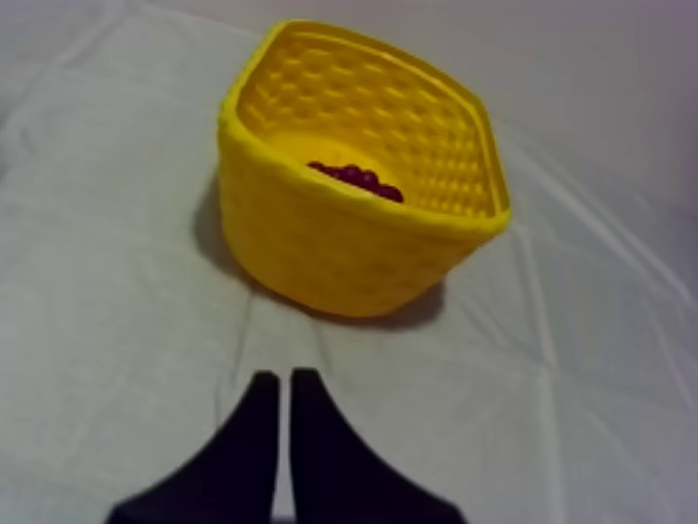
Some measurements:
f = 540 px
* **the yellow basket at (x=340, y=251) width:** 0.157 meters
